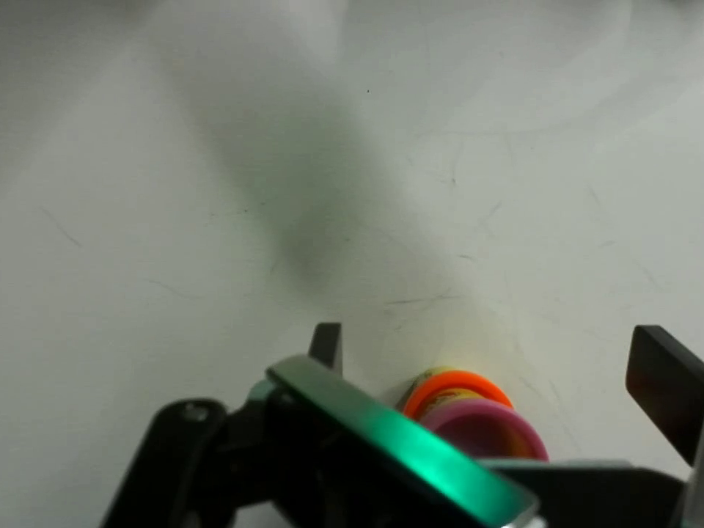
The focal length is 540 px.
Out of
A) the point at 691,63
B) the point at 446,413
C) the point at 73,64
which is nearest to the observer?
the point at 446,413

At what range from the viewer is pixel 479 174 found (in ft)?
0.93

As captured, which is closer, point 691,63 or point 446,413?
point 446,413

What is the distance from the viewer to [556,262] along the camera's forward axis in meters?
0.28

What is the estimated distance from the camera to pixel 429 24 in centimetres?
28.4

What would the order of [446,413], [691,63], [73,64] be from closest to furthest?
[446,413], [691,63], [73,64]

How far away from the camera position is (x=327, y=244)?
0.29 meters

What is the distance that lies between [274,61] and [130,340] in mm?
167

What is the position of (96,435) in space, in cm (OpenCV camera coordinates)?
(-13.4, 9.1, 29.3)

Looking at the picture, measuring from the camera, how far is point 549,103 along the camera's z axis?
0.28 metres

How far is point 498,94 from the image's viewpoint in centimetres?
28.2

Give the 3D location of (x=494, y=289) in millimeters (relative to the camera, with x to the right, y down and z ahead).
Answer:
(76, 14, 283)

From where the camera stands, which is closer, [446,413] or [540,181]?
[446,413]

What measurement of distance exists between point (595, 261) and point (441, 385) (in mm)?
116

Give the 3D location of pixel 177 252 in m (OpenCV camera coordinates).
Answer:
(-0.092, -0.006, 0.292)

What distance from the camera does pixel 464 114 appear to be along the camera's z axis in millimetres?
283

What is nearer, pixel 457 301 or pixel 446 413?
pixel 446 413

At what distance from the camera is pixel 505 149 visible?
0.925 feet

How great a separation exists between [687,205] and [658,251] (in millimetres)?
29

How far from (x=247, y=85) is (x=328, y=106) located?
4.5 centimetres

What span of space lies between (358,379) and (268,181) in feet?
0.38

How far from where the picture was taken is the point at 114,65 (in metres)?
0.29

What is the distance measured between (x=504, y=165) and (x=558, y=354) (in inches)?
4.14
